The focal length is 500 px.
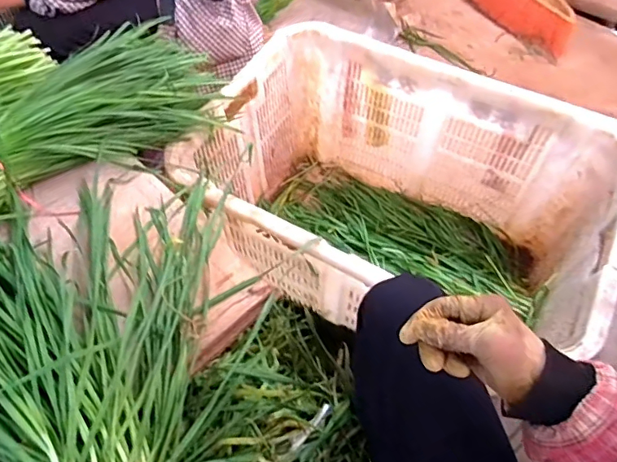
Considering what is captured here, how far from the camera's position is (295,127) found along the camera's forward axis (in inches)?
44.67

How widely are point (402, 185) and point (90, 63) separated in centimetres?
70.6

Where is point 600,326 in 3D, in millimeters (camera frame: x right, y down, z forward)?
(352, 114, 631)

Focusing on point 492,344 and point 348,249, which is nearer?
point 492,344

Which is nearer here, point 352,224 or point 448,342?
point 448,342

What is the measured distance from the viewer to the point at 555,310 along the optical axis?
0.788 metres

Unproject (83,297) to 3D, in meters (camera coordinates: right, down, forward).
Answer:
(-0.265, 0.077, 0.572)

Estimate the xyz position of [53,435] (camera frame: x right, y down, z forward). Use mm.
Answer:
(-241, 192, 464)

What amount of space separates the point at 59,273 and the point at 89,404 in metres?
0.186

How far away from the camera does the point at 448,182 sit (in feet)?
3.531

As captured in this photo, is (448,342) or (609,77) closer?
(448,342)

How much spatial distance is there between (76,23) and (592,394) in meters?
0.901

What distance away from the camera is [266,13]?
1.523 metres

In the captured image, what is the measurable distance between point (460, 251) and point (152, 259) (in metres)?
0.648

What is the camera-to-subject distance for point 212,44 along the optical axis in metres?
0.984

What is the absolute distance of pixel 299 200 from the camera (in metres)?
1.135

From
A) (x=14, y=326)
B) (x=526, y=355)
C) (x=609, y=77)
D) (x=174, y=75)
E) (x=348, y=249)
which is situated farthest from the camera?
(x=609, y=77)

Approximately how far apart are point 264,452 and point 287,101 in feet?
2.304

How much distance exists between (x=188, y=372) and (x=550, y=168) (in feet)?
2.399

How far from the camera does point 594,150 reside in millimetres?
844

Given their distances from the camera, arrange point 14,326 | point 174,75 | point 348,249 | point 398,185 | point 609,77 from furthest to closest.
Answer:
1. point 609,77
2. point 398,185
3. point 348,249
4. point 174,75
5. point 14,326

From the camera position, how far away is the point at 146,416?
510 millimetres

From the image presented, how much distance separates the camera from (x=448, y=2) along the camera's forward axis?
1.591 meters
